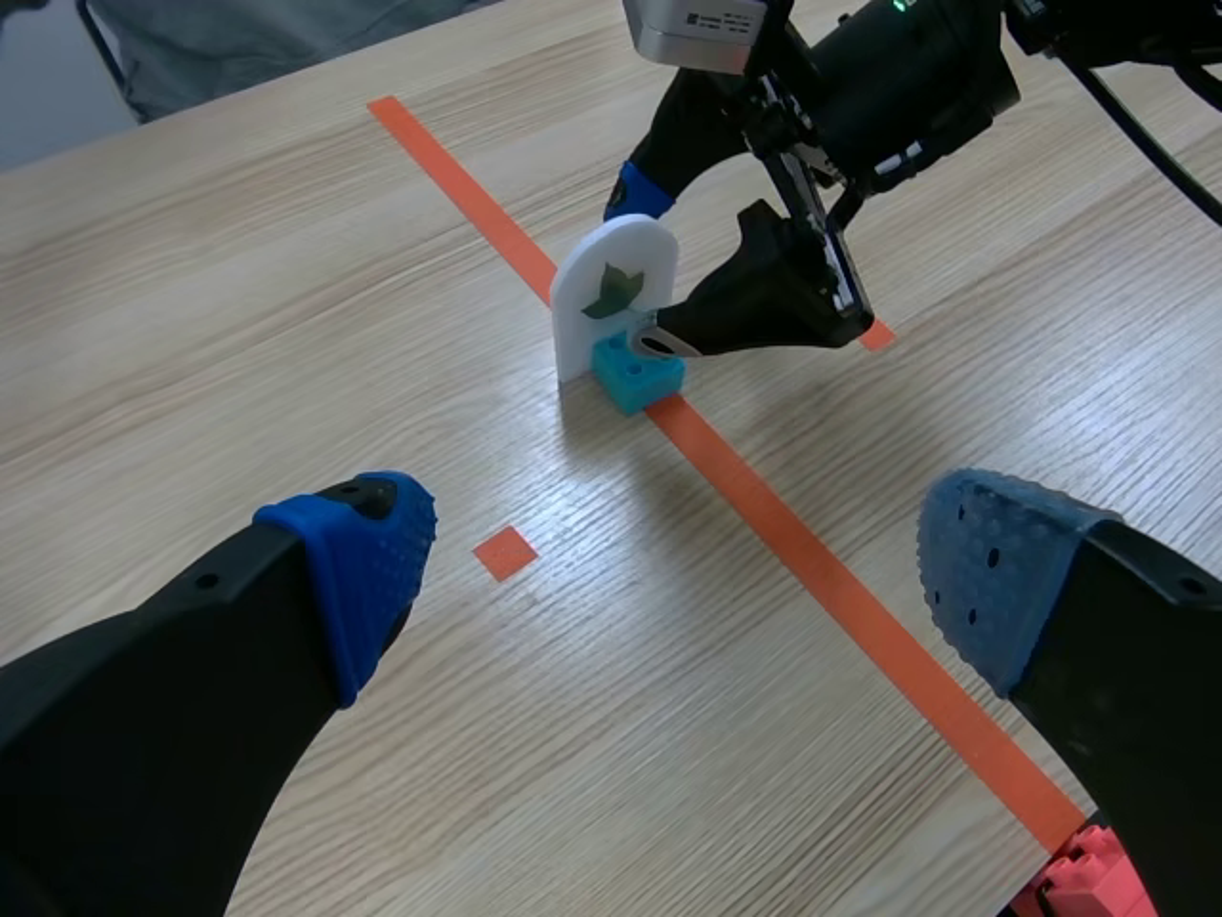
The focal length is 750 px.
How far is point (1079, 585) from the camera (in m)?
0.087
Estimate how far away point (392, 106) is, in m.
0.486
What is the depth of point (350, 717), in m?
0.281
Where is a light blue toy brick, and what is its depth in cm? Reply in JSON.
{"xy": [634, 381], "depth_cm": 33.9}
